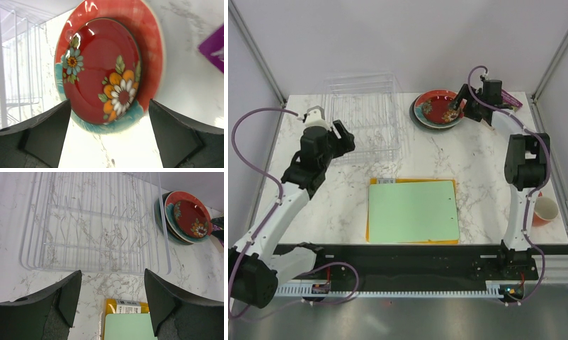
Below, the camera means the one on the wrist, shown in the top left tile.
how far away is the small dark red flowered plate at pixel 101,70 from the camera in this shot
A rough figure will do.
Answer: Around 212 mm
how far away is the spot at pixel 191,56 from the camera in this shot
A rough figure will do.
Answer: Around 180 mm
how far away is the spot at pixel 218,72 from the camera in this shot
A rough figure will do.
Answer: Around 164 mm
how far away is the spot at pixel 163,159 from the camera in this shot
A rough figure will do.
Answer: Around 110 mm
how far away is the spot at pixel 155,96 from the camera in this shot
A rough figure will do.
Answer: Around 157 mm
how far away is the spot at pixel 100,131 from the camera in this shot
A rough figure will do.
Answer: Around 206 mm
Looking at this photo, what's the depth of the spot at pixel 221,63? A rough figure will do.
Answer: Around 142 mm
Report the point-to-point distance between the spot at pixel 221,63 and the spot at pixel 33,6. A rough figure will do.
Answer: Around 361 mm
